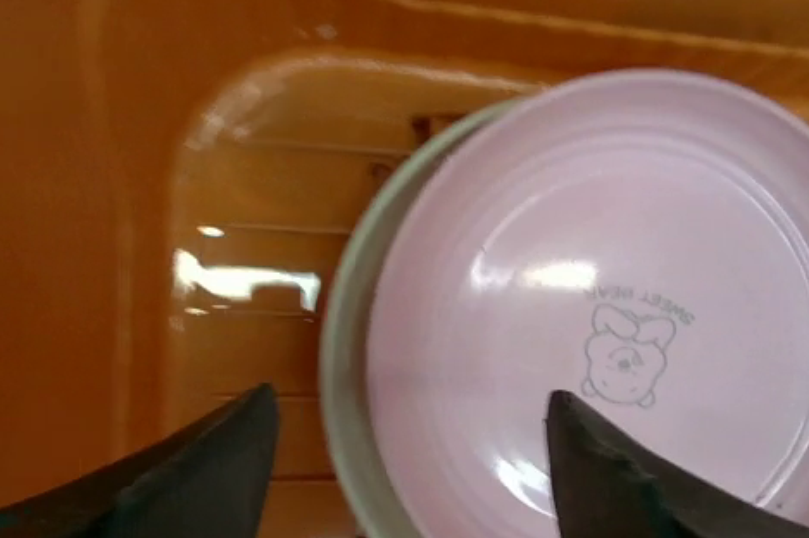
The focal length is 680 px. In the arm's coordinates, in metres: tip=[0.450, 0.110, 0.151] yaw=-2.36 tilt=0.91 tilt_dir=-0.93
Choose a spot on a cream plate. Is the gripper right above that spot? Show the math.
Cream plate: pixel (344, 375)
Where the gripper would land: (384, 387)
Error right in the image ≈ -0.012 m
Error up in the image ≈ 0.003 m
Image right, in the arm's axes = (cos(yaw), sin(yaw)) = (cos(-2.36), sin(-2.36)) = (-0.710, -0.704)
Image up, in the arm's axes = (-sin(yaw), cos(yaw)) = (0.704, -0.710)
Move = error right × image right + error up × image up = -0.012 × (-0.710, -0.704) + 0.003 × (0.704, -0.710) = (0.011, 0.006) m
New position = tip + move = (0.450, 0.110) + (0.011, 0.006) = (0.461, 0.116) m
Distance to move = √(0.011² + 0.006²) = 0.013 m
Lined up (within 0.02 m)? 0.013 < 0.02, so yes
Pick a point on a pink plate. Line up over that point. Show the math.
Pink plate: pixel (645, 340)
Where the gripper would land: (384, 387)
Error right in the image ≈ 0.088 m
Error up in the image ≈ 0.014 m
Image right, in the arm's axes = (cos(yaw), sin(yaw)) = (cos(-2.36), sin(-2.36)) = (-0.710, -0.704)
Image up, in the arm's axes = (-sin(yaw), cos(yaw)) = (0.704, -0.710)
Move = error right × image right + error up × image up = 0.088 × (-0.710, -0.704) + 0.014 × (0.704, -0.710) = (-0.053, -0.072) m
New position = tip + move = (0.450, 0.110) + (-0.053, -0.072) = (0.397, 0.038) m
Distance to move = √((-0.053)² + (-0.072)²) = 0.089 m
Lined up already (within 0.02 m)? 0.089 ≥ 0.02, so no
